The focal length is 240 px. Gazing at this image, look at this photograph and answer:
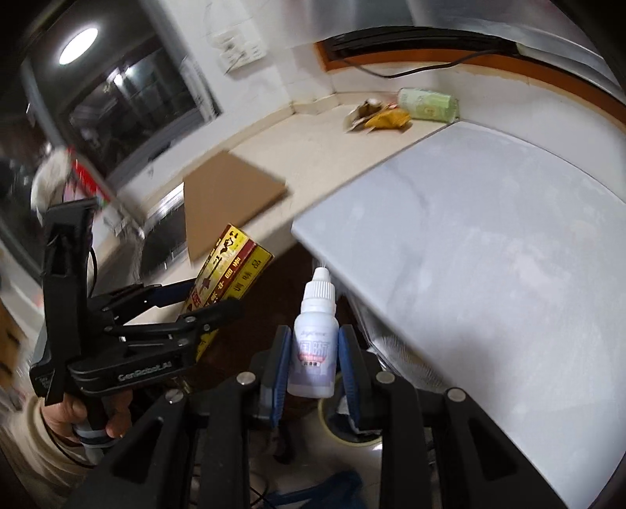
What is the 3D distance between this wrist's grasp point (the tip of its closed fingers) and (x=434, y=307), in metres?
0.092

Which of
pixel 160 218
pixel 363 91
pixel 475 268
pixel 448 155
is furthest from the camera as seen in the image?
pixel 160 218

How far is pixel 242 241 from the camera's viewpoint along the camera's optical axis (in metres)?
0.177

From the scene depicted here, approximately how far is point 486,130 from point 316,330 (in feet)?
1.412

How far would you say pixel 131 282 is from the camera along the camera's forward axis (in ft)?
1.236

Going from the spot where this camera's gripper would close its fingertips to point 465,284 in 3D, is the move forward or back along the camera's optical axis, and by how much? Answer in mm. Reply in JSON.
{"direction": "forward", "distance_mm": 30}

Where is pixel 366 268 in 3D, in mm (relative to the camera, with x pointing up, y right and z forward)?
(0, 45, 203)

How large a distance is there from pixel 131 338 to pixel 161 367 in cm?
3.9

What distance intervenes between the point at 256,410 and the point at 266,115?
811mm

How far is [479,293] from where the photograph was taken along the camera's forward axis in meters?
0.150

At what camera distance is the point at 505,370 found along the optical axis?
11.0 cm

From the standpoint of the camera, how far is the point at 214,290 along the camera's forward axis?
0.593 feet

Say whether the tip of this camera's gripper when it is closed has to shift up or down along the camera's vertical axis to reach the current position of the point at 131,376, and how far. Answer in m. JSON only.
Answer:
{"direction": "down", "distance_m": 0.020}

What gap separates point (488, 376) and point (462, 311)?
5.2 cm

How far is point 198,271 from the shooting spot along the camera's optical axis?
282 millimetres

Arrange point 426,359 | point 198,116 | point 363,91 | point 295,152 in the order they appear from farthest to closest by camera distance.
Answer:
1. point 198,116
2. point 363,91
3. point 295,152
4. point 426,359

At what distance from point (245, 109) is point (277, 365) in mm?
777

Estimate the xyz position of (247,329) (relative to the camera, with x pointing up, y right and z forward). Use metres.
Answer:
(-0.100, -0.109, 0.372)

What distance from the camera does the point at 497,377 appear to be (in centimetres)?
11.0

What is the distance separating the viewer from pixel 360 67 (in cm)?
41.8

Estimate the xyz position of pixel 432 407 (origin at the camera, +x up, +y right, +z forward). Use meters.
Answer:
(-0.046, 0.039, 0.063)

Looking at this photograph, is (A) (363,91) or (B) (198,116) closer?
(A) (363,91)

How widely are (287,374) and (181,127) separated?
0.856m

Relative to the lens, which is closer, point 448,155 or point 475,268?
point 475,268

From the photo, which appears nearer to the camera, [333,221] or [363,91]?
[333,221]

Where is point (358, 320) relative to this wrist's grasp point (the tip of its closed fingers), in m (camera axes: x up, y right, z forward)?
(-0.063, 0.083, 0.314)

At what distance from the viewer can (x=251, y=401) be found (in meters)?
0.069
